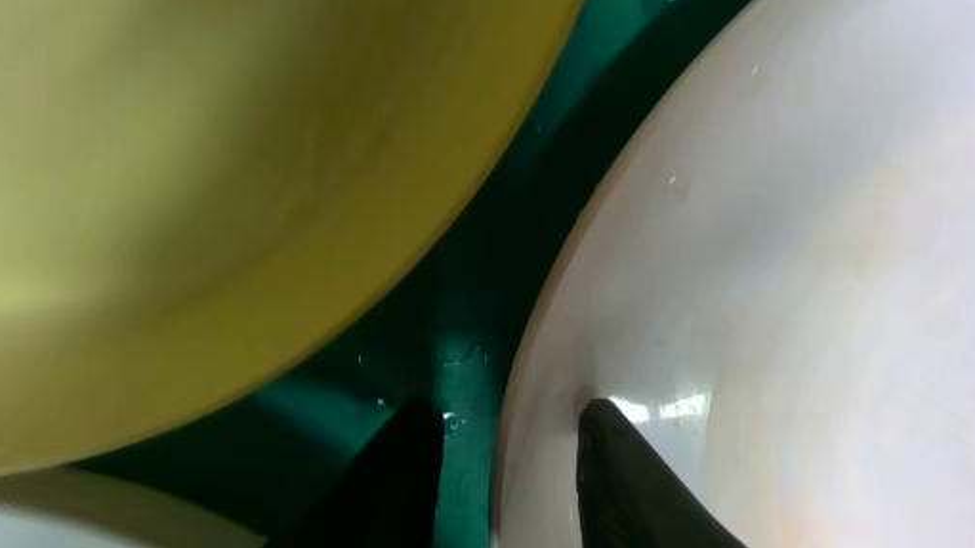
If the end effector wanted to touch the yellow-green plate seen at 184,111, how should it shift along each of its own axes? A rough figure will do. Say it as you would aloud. left four centimetres; up five centimetres; forward one centimetre
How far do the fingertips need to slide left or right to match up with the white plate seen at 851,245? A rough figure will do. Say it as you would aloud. right five centimetres
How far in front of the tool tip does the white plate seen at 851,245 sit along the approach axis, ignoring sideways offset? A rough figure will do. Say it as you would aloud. one centimetre
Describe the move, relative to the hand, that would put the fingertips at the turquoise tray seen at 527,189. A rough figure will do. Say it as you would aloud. right zero centimetres; up three centimetres; forward one centimetre
